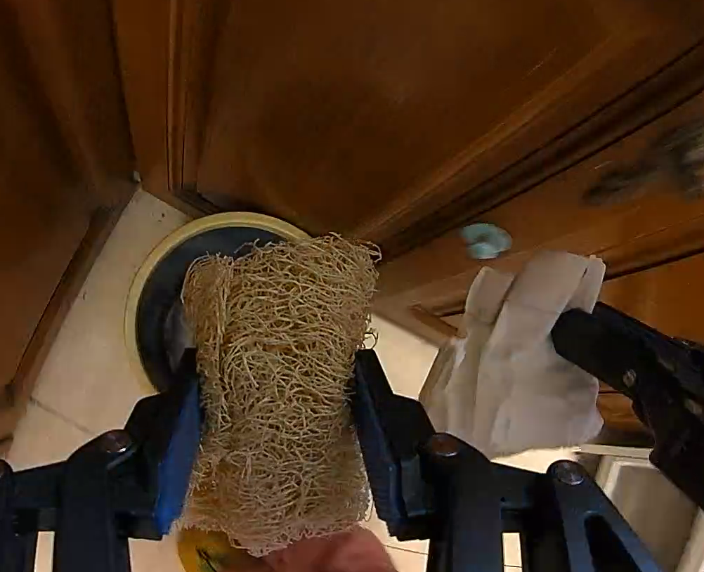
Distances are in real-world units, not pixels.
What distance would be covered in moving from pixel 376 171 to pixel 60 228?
0.33m

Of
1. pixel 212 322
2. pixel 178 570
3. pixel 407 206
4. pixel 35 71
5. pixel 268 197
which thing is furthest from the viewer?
pixel 178 570

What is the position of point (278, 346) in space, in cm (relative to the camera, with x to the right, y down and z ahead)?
(-1.7, 1.4, 9.9)

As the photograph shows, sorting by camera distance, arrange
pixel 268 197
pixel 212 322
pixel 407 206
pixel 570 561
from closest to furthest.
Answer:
pixel 570 561
pixel 212 322
pixel 407 206
pixel 268 197

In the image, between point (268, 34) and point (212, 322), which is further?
point (268, 34)

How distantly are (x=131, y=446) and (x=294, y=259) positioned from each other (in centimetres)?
5.8

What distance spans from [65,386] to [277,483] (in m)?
0.57

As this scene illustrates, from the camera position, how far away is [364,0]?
188 mm

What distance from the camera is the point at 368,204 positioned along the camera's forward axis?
385 mm

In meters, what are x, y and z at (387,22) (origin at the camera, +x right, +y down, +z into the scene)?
(0.024, -0.136, 0.197)

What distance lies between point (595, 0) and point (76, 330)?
658 mm

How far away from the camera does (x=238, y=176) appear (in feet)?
1.44

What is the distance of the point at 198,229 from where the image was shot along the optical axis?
35.8 cm

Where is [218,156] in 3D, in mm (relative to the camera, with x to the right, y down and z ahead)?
(-132, -131, 410)

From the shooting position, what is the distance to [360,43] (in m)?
0.22

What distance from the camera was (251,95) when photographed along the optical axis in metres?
0.30

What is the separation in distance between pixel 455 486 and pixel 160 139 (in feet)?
1.52

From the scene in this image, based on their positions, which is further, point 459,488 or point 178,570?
point 178,570

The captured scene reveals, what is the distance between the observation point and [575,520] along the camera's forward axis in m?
0.06

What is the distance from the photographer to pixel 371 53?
0.730 feet

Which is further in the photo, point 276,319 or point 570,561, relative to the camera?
point 276,319

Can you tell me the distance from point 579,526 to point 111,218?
0.61m

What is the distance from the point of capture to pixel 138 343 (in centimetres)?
36.7
